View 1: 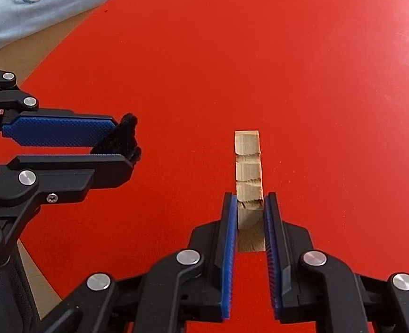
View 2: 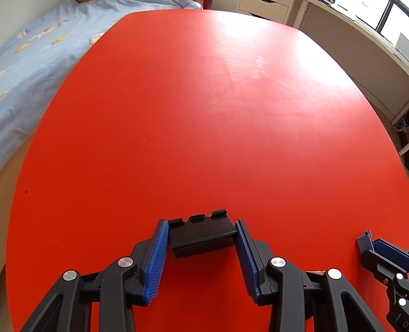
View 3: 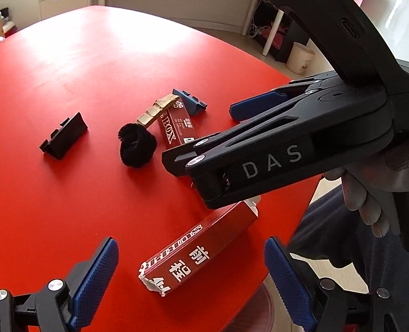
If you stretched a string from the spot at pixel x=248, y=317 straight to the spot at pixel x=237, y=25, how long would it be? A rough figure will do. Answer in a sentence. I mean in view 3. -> The estimated distance from the spot at pixel x=237, y=25 to the spot at pixel x=248, y=317 is 2233 millimetres.
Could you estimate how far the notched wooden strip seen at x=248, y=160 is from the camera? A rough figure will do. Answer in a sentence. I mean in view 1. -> Seen from the camera, the notched wooden strip seen at x=248, y=160 lies at a depth of 136 millimetres.
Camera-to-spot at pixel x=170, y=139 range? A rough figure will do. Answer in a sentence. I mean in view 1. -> The distance between the lens and the spot at pixel x=170, y=139 is 195 millimetres.
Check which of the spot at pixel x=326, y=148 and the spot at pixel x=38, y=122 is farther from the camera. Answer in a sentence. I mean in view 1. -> Of the spot at pixel x=326, y=148 and the spot at pixel x=38, y=122, the camera is farther from the spot at pixel x=326, y=148.
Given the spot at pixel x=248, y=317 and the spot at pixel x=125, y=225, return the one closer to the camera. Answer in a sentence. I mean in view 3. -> Between the spot at pixel x=248, y=317 and the spot at pixel x=125, y=225, the one more in the foreground is the spot at pixel x=125, y=225.
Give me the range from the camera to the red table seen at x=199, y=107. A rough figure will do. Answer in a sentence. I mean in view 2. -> The red table seen at x=199, y=107 has a depth from the camera of 185 millimetres.
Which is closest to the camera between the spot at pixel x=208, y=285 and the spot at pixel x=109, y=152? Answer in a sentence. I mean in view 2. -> Of the spot at pixel x=208, y=285 and the spot at pixel x=109, y=152, the one in front from the camera's view is the spot at pixel x=208, y=285.
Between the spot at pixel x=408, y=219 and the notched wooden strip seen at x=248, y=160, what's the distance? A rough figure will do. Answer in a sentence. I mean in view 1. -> The spot at pixel x=408, y=219 and the notched wooden strip seen at x=248, y=160 are 106 millimetres apart.
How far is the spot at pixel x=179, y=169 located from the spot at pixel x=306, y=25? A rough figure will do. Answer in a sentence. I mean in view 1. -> The spot at pixel x=179, y=169 and the spot at pixel x=306, y=25 are 162 millimetres apart.
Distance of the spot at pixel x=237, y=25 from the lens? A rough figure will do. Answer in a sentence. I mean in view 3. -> Measured from the camera, the spot at pixel x=237, y=25 is 1784 millimetres away.
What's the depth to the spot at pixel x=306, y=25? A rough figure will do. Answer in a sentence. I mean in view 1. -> The camera is separated from the spot at pixel x=306, y=25 by 217 millimetres.
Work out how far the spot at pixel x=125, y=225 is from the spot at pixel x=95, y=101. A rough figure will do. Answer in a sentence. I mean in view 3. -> The spot at pixel x=125, y=225 and the spot at pixel x=95, y=101 are 136 millimetres apart.
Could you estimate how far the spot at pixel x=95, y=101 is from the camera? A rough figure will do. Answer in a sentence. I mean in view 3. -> The spot at pixel x=95, y=101 lies at roughly 191 millimetres from the camera.
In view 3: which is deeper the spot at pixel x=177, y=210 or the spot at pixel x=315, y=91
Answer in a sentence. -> Measured from the camera, the farther of the spot at pixel x=177, y=210 and the spot at pixel x=315, y=91 is the spot at pixel x=177, y=210.
